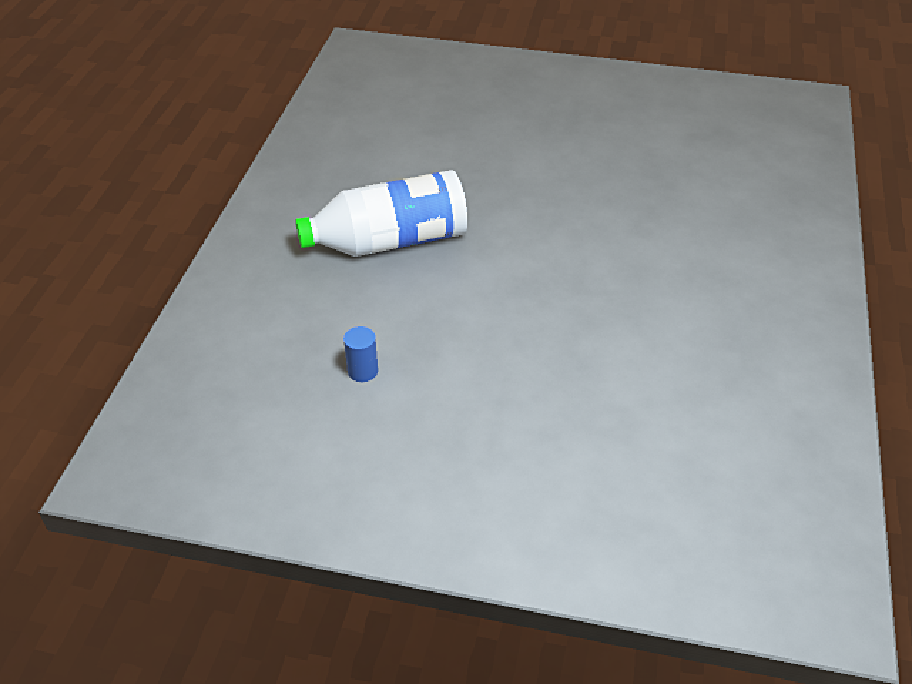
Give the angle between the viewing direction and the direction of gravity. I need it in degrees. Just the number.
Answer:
44
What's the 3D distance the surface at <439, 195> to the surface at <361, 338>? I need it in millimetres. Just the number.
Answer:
197
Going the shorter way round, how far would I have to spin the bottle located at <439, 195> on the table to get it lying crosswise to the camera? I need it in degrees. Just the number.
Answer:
17
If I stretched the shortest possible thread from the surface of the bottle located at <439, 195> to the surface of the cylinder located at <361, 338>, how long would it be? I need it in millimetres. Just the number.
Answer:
127
